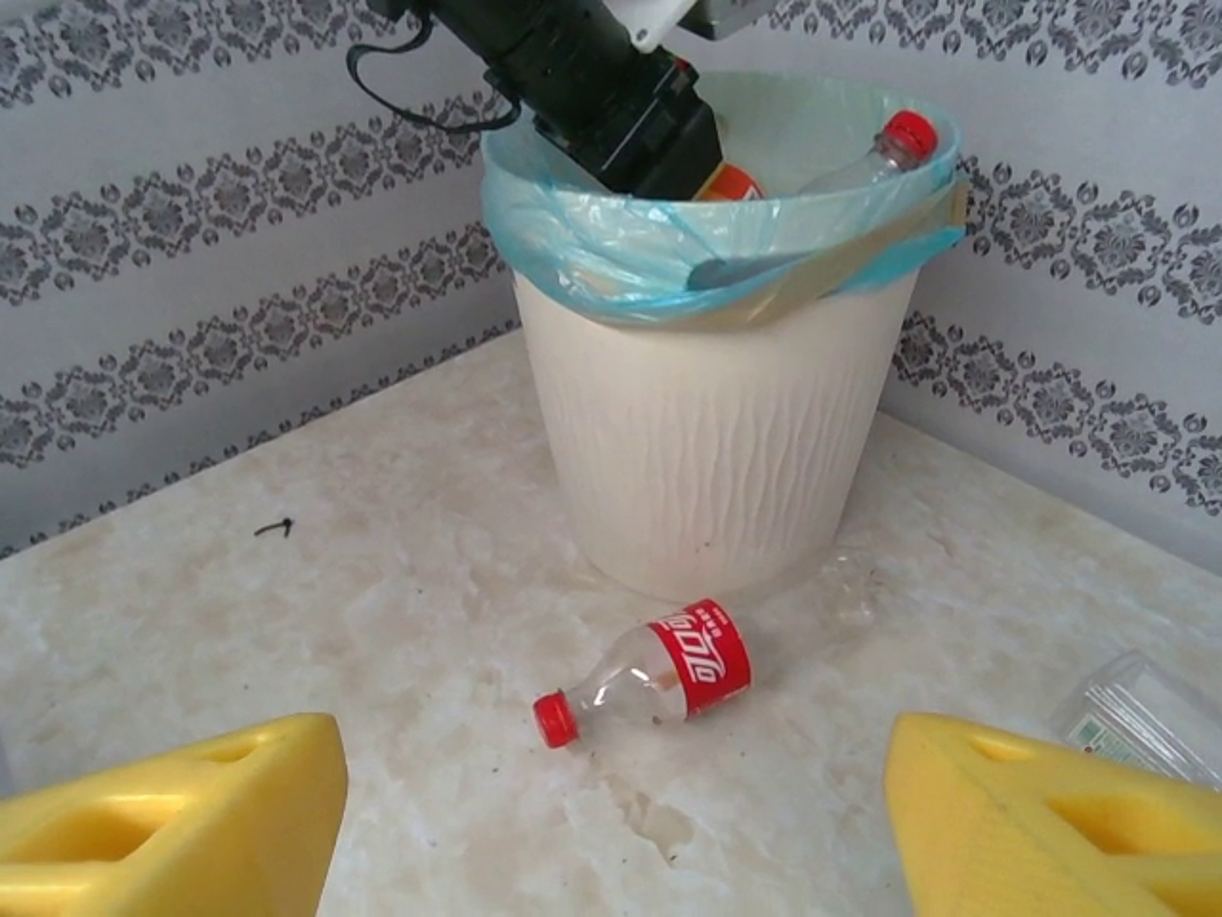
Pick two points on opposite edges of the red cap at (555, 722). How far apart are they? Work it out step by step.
True span ~ 3.0 cm
Edges: (544, 695), (565, 744)
Span in pixels = sqrt((565 - 544)**2 + (744 - 695)**2) = 53 px
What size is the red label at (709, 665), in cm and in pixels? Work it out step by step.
True span ~ 5.7 cm
Edges: (685, 610), (724, 698)
Span in pixels = sqrt((724 - 685)**2 + (698 - 610)**2) = 96 px
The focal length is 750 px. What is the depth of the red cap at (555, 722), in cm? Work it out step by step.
Distance = focal length * true span / span in pixels = 750 * 3.0 / 53 = 42.5 cm
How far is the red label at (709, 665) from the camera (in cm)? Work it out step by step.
Distance = focal length * true span / span in pixels = 750 * 5.7 / 96 = 44.5 cm
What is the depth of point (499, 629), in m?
0.534
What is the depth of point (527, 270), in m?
0.402
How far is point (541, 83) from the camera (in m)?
0.343
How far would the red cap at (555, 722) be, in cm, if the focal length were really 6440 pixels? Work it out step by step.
Distance = focal length * true span / span in pixels = 6440 * 3.0 / 53 = 364.5 cm
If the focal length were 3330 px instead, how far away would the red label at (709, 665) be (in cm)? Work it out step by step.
Distance = focal length * true span / span in pixels = 3330 * 5.7 / 96 = 197.7 cm
